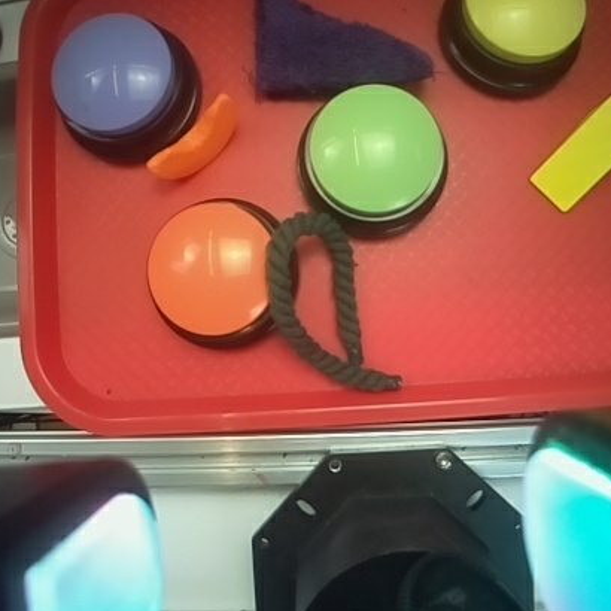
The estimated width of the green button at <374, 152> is 0.078 m.
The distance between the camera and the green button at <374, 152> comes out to 0.258 m.
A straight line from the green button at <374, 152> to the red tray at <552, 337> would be 0.149 m long.
